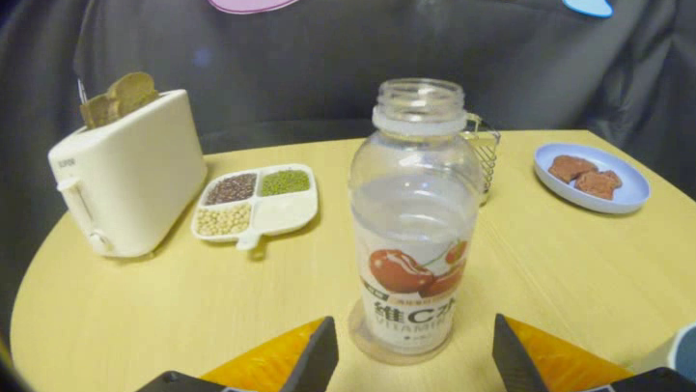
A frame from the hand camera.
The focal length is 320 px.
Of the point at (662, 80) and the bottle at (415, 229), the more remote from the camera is the point at (662, 80).
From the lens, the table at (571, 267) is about 24.6 cm away.
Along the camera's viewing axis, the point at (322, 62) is 58.1 cm out.
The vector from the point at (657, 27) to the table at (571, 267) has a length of 95.2 cm.
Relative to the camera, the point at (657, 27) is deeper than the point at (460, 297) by 20.4 cm.
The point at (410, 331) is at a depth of 16.7 cm.
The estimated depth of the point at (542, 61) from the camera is 56.6 cm.
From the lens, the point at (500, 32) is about 53.8 cm away.
